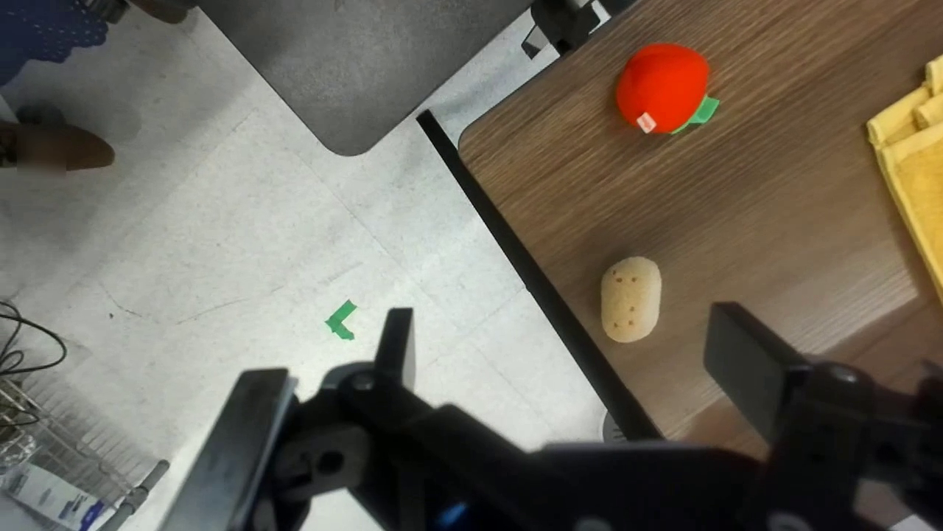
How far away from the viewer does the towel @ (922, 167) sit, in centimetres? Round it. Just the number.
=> 36
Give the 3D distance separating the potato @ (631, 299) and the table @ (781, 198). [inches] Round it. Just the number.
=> 5
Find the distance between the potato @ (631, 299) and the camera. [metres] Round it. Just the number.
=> 0.35
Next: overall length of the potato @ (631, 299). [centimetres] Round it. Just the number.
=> 6
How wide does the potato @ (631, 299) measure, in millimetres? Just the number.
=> 38
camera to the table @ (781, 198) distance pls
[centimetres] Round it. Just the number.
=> 37
